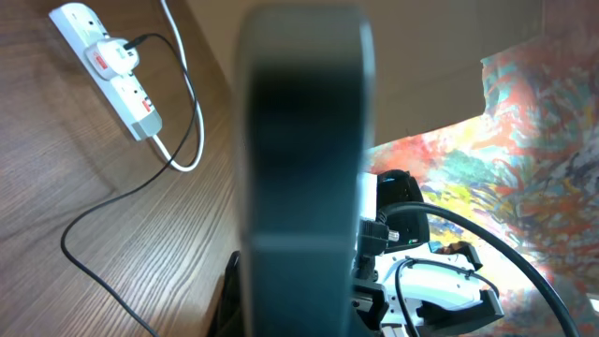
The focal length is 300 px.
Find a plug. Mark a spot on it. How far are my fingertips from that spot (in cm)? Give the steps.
Where the fingertips would meet: pixel (296, 276), depth ≈ 9.5 cm
Plug: pixel (113, 60), depth ≈ 41.4 cm
Ahead = object depth - fingertip depth = 41.4 - 9.5 = 31.9 cm
Right of the fingertips ≈ -25.6 cm
Down from the fingertips ≈ -18.4 cm
Total distance = √(ahead² + right² + down²) = √(31.9² + (-25.6)² + (-18.4)²) = 44.9 cm
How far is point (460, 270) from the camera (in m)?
0.392
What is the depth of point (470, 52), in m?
0.766
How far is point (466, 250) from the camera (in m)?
0.427
